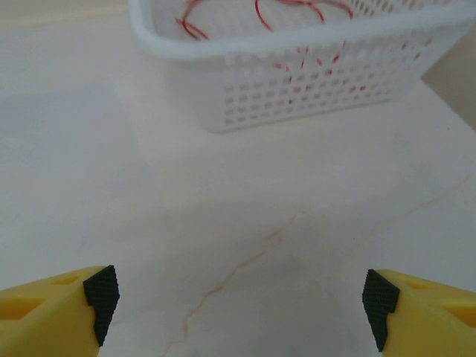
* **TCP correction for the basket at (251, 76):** Right: 0 inches and up: 2 inches
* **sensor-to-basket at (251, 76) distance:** 7 inches
